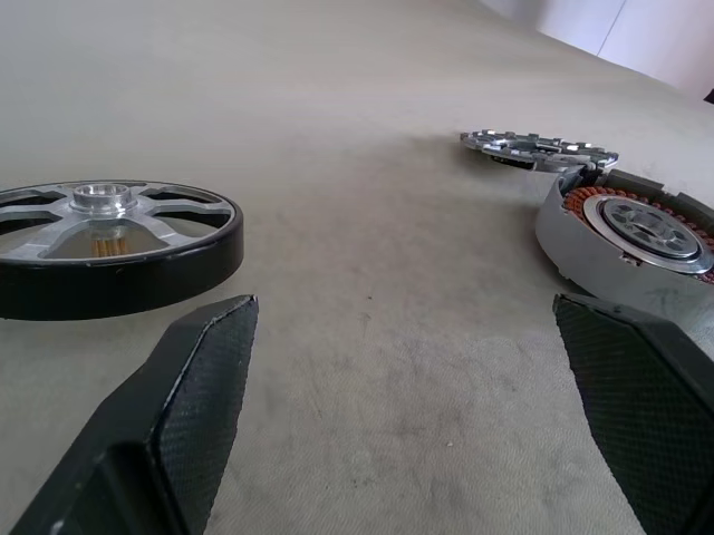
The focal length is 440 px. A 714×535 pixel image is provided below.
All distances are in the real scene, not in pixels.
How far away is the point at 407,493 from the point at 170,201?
0.399 feet

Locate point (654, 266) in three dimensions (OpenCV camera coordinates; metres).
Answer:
(0.114, -0.001, 0.167)

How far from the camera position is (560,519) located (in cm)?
11.6

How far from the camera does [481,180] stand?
0.265m

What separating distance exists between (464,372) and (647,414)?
80 mm

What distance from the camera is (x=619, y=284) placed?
0.176 metres

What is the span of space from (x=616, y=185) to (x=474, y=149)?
92 millimetres

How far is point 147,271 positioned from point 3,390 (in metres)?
0.053

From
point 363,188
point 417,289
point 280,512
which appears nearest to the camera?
point 280,512

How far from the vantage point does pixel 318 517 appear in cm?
10.6

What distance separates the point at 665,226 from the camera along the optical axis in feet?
0.682

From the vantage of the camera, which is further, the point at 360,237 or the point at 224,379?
the point at 360,237

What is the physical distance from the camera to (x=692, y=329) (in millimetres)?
183

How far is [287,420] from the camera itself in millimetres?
124

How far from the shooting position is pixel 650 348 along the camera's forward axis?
70mm

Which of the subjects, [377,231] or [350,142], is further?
[350,142]

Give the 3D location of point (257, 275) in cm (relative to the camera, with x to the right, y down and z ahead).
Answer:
(-3.8, 0.3, 16.8)

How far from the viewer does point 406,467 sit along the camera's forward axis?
0.393 ft

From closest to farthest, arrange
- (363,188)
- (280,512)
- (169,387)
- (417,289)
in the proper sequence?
(169,387) < (280,512) < (417,289) < (363,188)

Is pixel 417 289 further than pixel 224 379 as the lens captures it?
Yes

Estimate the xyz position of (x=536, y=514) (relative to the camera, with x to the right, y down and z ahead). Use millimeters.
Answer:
(48, 66, 116)

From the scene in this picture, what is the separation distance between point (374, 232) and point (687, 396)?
0.494 feet

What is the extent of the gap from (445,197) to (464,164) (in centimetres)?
4.9
